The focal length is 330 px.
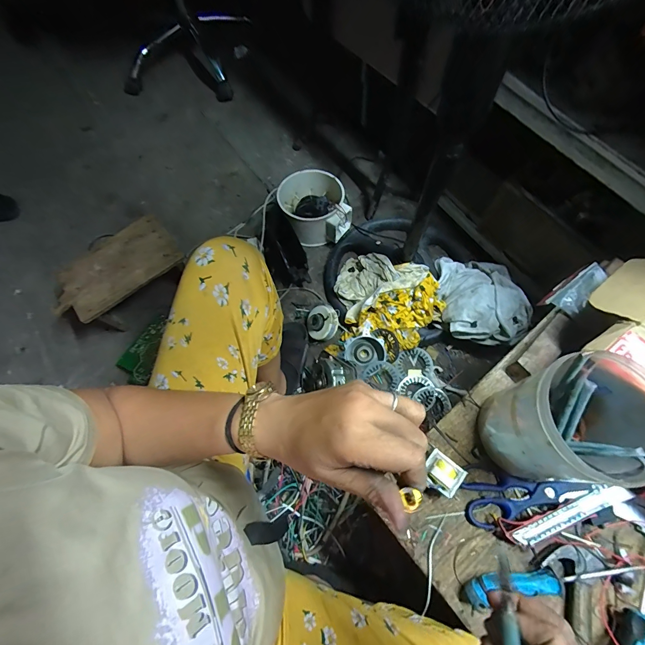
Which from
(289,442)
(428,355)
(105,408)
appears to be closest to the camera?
(289,442)

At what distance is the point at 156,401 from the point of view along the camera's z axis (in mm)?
336

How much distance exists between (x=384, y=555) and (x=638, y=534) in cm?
43.9

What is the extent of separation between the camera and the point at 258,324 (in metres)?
0.502

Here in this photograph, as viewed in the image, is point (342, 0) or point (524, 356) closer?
point (524, 356)

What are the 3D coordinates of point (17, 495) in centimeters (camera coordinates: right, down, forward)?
(-16.9, 9.6, 18.4)

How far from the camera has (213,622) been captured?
224 millimetres

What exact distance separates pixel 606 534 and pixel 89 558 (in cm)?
59.3

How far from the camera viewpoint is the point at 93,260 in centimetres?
85.0

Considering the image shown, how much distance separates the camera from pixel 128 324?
934 mm

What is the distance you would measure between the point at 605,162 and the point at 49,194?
62.23 inches

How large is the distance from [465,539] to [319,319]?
55.7 centimetres

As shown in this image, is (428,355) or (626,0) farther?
(428,355)

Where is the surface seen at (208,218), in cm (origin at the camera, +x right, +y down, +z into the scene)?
(-38.0, -34.6, 110.7)

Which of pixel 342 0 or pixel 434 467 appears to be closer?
pixel 434 467

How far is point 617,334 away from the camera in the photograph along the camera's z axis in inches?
16.39

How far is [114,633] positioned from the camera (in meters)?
0.184

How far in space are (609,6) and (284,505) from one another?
3.507 feet

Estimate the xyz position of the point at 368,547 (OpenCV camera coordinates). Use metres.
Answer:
(0.098, 0.483, 0.714)

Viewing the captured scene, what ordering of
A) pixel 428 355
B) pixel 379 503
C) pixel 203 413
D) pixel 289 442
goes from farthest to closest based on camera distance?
pixel 428 355 > pixel 203 413 > pixel 289 442 > pixel 379 503

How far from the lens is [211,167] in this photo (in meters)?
1.185

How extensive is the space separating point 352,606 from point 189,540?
0.325 m

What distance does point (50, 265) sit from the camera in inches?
39.18
